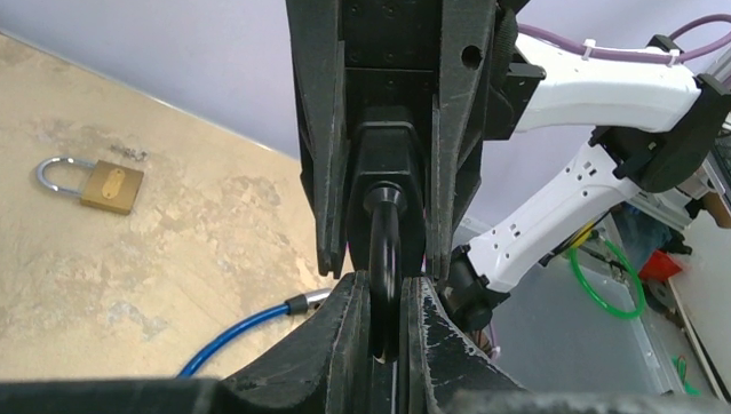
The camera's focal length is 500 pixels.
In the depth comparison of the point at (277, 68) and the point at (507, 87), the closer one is the point at (507, 87).
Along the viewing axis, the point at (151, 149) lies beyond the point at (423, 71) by 48.1cm.
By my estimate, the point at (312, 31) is 18.6cm from the camera.
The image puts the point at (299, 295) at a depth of 60.4cm.
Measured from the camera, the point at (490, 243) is 57.1cm away.
